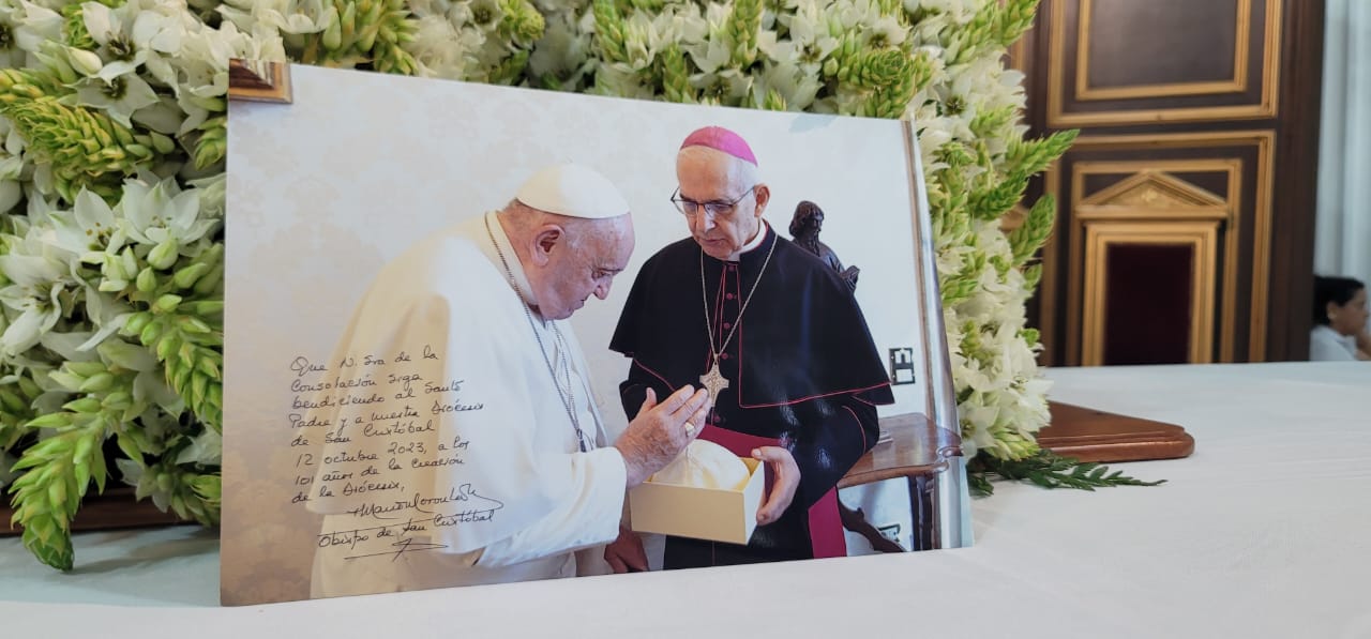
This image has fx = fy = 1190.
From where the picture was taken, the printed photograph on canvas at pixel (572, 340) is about 22.1 inches away.
